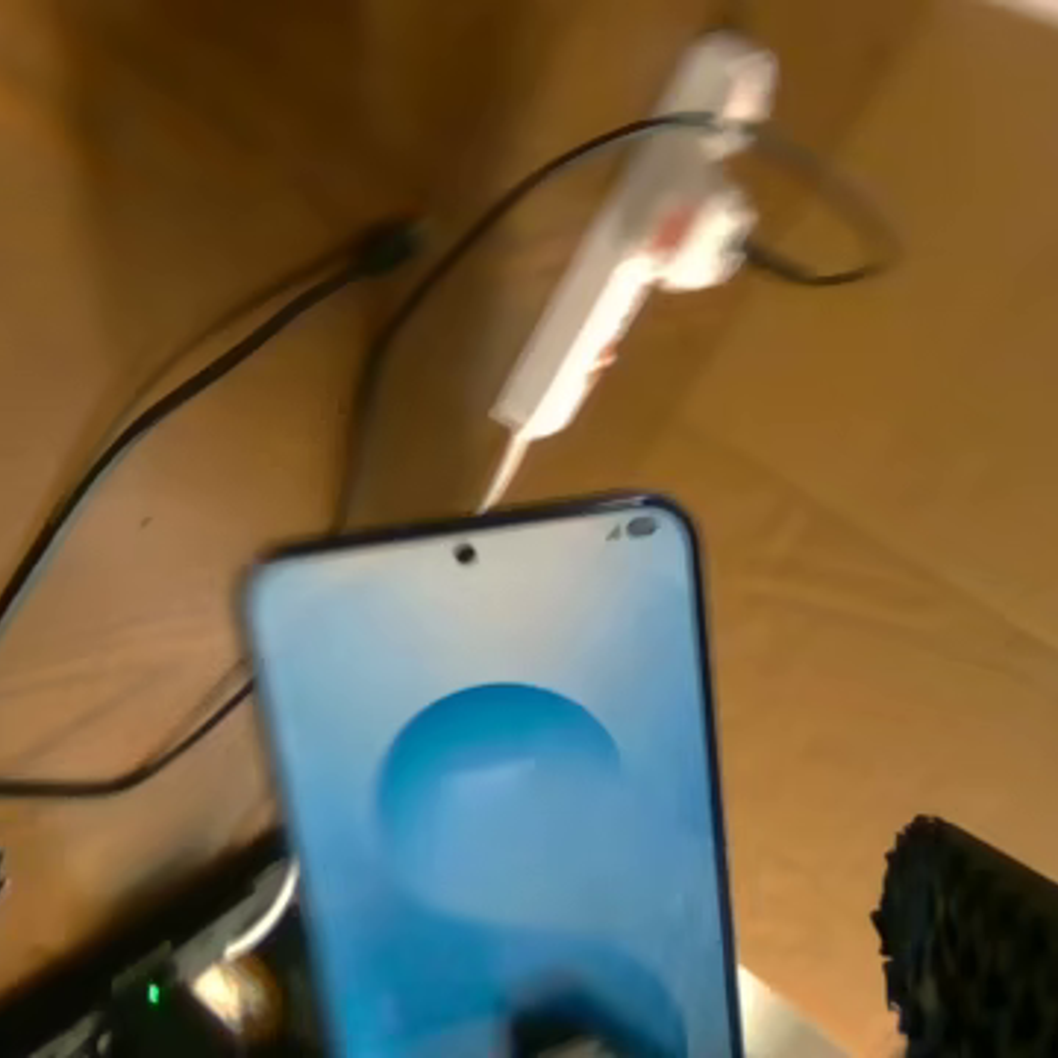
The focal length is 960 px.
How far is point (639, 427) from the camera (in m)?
0.834
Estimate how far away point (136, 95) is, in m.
0.210
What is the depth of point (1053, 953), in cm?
7.3
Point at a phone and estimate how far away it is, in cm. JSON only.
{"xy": [483, 645], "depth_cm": 14.9}
